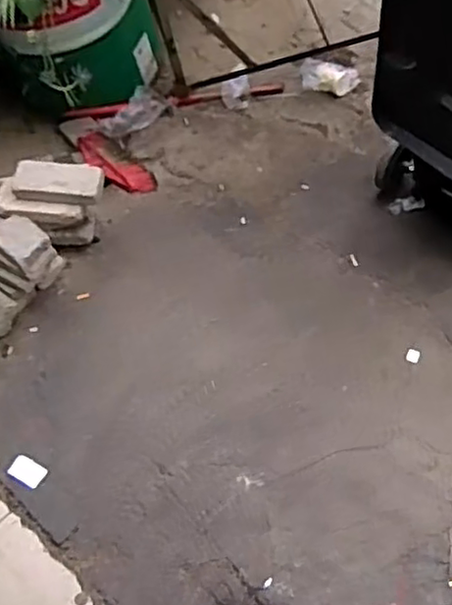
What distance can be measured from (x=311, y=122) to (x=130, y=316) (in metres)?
1.012

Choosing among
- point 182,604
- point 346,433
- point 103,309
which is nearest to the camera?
point 182,604

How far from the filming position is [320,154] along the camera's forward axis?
233.3 centimetres

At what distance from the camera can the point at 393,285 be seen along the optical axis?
1.996 m

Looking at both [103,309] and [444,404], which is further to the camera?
[103,309]

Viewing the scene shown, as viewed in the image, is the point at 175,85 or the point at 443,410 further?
the point at 175,85

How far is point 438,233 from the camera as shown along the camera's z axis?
2107 millimetres

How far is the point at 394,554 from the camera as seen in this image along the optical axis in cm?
151.5

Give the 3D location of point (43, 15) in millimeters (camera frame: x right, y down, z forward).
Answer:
(-530, -830, 2143)

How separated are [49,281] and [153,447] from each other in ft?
2.135

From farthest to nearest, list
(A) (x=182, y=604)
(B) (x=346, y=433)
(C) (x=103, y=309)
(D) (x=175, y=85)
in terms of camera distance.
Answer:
(D) (x=175, y=85) > (C) (x=103, y=309) > (B) (x=346, y=433) > (A) (x=182, y=604)

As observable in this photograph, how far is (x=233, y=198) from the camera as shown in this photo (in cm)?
226.4

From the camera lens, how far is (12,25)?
6.939 ft

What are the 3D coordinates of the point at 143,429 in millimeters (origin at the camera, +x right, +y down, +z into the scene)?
(-230, 361, 1779)

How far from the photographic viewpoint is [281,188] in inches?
89.72

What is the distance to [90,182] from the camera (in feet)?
6.593

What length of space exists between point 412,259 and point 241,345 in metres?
0.633

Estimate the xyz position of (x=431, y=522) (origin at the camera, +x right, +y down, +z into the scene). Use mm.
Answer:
(543, 575, 1555)

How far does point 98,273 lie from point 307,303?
666 millimetres

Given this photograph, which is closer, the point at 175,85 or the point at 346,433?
the point at 346,433

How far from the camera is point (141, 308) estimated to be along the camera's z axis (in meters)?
1.992

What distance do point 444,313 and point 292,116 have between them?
964mm

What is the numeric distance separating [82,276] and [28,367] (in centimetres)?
34.3
